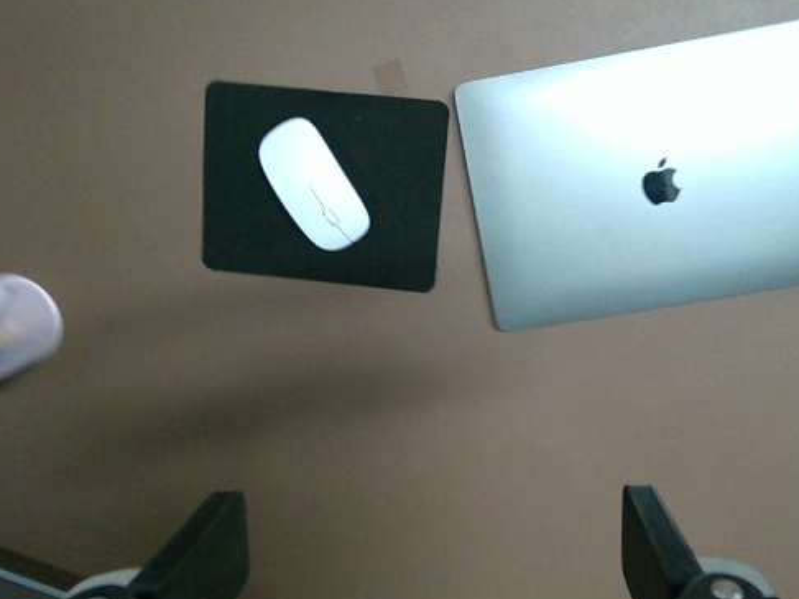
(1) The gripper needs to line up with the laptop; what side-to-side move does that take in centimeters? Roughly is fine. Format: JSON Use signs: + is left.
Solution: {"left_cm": -17}
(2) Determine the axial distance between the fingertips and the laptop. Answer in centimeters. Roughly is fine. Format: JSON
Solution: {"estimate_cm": 36}
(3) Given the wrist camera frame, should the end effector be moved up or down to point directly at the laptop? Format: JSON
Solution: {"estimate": "up"}
